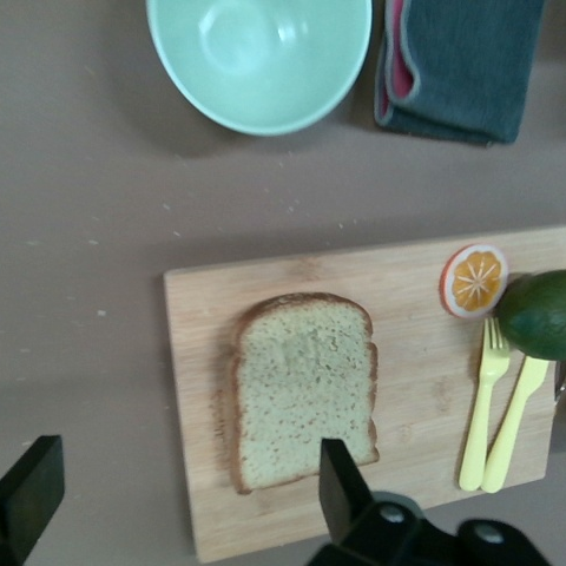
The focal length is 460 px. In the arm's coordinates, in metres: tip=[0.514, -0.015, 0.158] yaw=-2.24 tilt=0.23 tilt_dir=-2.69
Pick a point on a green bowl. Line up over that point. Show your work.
Green bowl: at (263, 65)
Where the gripper would land: (159, 322)
Error right in the image ≈ 0.069 m
Error up in the image ≈ 0.166 m
Image right, in the arm's axes = (cos(yaw), sin(yaw)) = (cos(-2.24), sin(-2.24)) = (-0.620, -0.784)
Image up, in the arm's axes = (-sin(yaw), cos(yaw)) = (0.784, -0.620)
Move = error right × image right + error up × image up = 0.069 × (-0.620, -0.784) + 0.166 × (0.784, -0.620) = (0.087, -0.157) m
Target = tip + move = (0.514, -0.015) + (0.087, -0.157) = (0.601, -0.172) m
Distance to move = √(0.087² + (-0.157)²) = 0.179 m
Lined up already (within 0.02 m)? 0.179 ≥ 0.02, so no
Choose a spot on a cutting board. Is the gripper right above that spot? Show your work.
Cutting board: at (428, 348)
Where the gripper would land: (159, 322)
Error right in the image ≈ 0.208 m
Error up in the image ≈ -0.033 m
Image right, in the arm's axes = (cos(yaw), sin(yaw)) = (cos(-2.24), sin(-2.24)) = (-0.620, -0.784)
Image up, in the arm's axes = (-sin(yaw), cos(yaw)) = (0.784, -0.620)
Move = error right × image right + error up × image up = 0.208 × (-0.620, -0.784) + (-0.033) × (0.784, -0.620) = (-0.155, -0.143) m
Target = tip + move = (0.514, -0.015) + (-0.155, -0.143) = (0.359, -0.158) m
Distance to move = √((-0.155)² + (-0.143)²) = 0.211 m
Lined up (within 0.02 m)? 0.211 ≥ 0.02, so no
